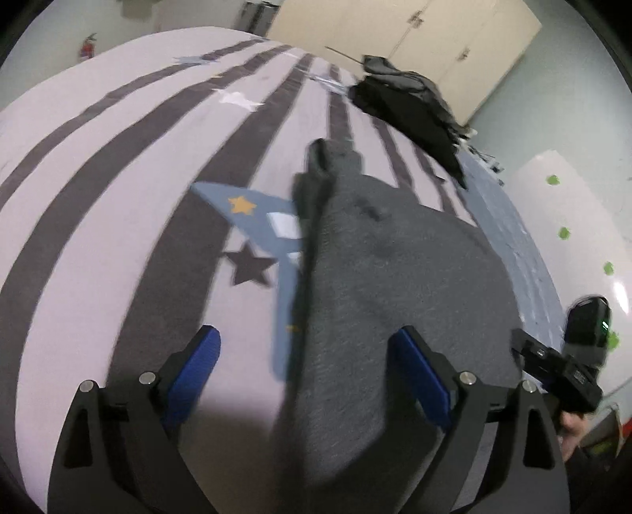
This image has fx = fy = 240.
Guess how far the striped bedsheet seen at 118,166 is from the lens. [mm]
133 millimeters.
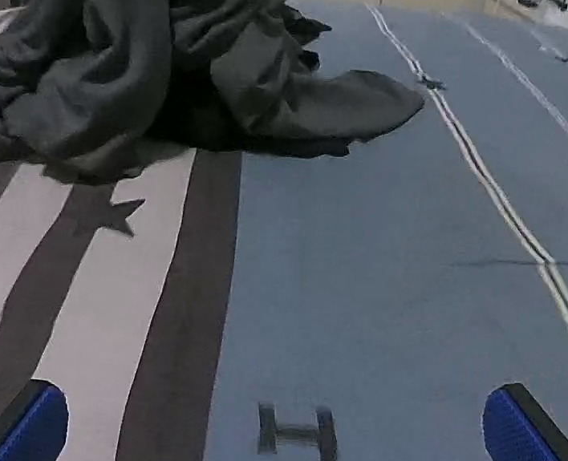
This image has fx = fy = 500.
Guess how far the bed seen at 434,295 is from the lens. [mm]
328 millimeters.
